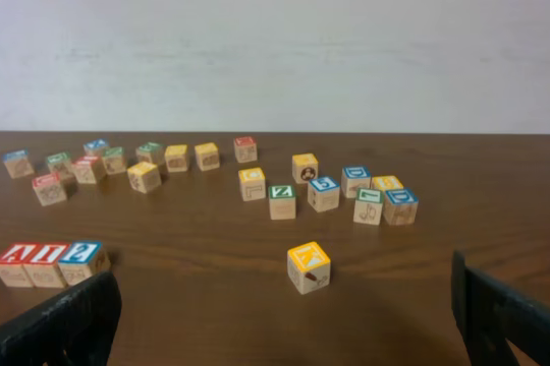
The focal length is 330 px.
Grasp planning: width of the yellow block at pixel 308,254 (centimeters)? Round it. roughly 3 cm
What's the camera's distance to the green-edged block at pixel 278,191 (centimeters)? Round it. I'd estimate 39 cm.
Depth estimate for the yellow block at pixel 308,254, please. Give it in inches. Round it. Estimated at 12 in.
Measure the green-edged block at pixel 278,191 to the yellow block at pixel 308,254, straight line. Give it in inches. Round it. 4 in
